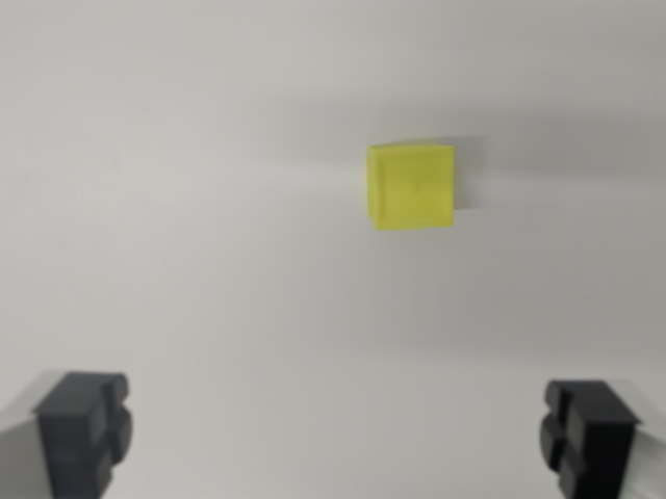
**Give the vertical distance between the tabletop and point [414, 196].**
It's 2.0 inches up.

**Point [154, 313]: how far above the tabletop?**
It's 0.0 inches up.

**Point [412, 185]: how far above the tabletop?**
It's 2.0 inches up.

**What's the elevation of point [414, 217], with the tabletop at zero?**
Its height is 2.1 inches.

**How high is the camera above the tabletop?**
The camera is at 16.0 inches.

